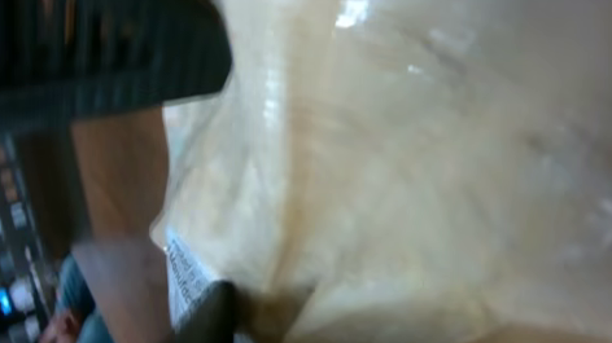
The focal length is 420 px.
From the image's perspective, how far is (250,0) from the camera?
9.0 cm

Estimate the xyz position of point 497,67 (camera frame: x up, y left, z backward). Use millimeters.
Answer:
(15, -28, -60)

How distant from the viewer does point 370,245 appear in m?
0.081

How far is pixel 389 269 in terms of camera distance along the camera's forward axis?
0.256 feet

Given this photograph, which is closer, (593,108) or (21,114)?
(593,108)

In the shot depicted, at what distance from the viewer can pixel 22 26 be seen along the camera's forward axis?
0.246 feet

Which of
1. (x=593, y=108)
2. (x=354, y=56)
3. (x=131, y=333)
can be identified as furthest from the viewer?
(x=131, y=333)

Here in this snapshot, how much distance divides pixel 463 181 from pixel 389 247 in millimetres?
20

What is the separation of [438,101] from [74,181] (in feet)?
1.356

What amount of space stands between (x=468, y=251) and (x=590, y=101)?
2.8 cm

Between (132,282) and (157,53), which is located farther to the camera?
(132,282)

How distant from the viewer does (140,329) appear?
34.3 cm

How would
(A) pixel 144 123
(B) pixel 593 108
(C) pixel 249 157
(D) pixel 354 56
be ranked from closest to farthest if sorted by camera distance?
(B) pixel 593 108 → (D) pixel 354 56 → (C) pixel 249 157 → (A) pixel 144 123

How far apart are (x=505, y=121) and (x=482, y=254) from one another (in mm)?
21

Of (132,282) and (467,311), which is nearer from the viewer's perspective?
(467,311)

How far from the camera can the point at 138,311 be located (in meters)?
0.328

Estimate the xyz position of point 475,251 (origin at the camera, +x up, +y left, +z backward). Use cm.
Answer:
(-1.3, -2.7, -6.6)

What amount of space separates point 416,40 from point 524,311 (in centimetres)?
4.5

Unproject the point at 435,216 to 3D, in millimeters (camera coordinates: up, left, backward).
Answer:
(-7, -21, -70)

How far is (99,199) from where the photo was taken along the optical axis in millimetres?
329

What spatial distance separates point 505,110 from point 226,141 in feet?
0.229

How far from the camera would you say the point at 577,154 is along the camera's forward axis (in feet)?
0.180

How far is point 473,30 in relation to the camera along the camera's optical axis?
0.198 ft
